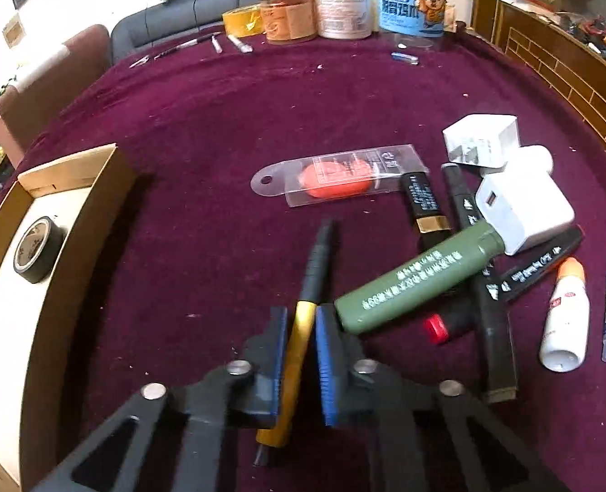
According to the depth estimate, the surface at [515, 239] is 4.9 in from the camera.
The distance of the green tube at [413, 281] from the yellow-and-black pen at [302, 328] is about 2.0 in.
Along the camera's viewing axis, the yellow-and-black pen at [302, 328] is 4.7 in out.
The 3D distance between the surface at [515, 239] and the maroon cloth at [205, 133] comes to 9.8 in.
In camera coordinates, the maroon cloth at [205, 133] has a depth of 8.8 in.
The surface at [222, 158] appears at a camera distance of 7.9 in.
